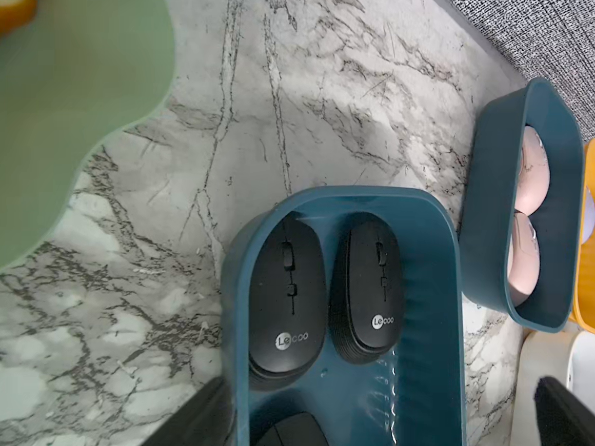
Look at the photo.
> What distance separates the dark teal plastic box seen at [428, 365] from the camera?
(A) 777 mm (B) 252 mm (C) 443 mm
(B)
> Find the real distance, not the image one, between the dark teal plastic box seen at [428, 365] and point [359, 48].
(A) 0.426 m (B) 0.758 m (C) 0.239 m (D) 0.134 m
(C)
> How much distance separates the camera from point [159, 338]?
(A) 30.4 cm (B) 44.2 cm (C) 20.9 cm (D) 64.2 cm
(C)
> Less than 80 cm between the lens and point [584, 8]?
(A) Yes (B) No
(A)
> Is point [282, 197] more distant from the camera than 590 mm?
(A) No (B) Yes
(A)
